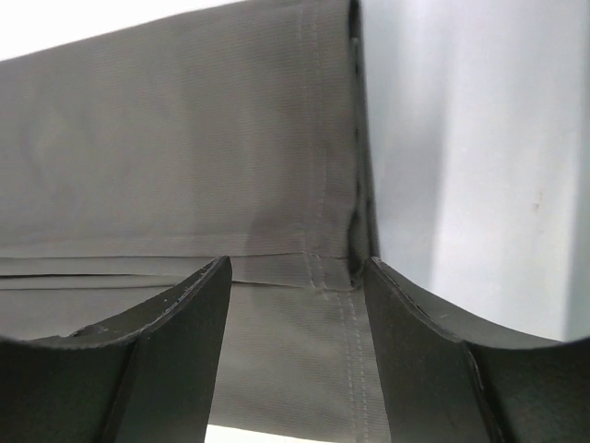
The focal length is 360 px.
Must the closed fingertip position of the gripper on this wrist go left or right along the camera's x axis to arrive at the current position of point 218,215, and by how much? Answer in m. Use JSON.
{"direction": "left", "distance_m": 0.039}

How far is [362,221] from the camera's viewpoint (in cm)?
15.8

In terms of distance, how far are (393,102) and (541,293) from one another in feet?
0.330

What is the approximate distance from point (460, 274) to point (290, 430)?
0.128 metres

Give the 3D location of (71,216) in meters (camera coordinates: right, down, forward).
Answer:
(-0.135, -0.004, 0.211)

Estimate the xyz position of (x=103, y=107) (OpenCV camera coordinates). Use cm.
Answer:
(-10.3, -6.1, 18.7)

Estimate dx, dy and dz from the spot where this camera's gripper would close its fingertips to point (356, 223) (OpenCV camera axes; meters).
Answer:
(0.026, -0.017, 0.008)

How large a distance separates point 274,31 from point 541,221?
0.439ft

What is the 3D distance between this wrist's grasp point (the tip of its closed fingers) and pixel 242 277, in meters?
0.039

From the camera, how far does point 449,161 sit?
14.8 centimetres

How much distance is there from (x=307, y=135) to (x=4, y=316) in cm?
25.1

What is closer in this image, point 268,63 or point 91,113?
point 268,63

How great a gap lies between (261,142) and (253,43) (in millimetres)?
42

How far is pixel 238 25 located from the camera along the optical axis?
6.13 inches

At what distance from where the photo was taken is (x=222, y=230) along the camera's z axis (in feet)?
0.592

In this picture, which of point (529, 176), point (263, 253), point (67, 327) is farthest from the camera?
point (67, 327)

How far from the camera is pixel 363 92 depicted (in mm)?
151

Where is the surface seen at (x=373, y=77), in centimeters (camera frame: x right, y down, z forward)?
(3.1, -6.1, 15.0)

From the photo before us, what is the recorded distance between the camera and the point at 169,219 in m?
0.190

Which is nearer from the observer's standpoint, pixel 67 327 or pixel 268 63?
pixel 268 63

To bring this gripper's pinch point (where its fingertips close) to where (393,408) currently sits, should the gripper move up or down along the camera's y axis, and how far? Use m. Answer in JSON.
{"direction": "down", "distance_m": 0.037}

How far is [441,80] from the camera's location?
142 millimetres

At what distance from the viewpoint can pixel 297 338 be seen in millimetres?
183

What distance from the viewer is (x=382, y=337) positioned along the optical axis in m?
0.117

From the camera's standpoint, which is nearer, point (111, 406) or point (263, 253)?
point (111, 406)

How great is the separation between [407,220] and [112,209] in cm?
15.8

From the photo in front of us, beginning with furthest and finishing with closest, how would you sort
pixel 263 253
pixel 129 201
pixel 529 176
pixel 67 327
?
pixel 67 327, pixel 129 201, pixel 263 253, pixel 529 176
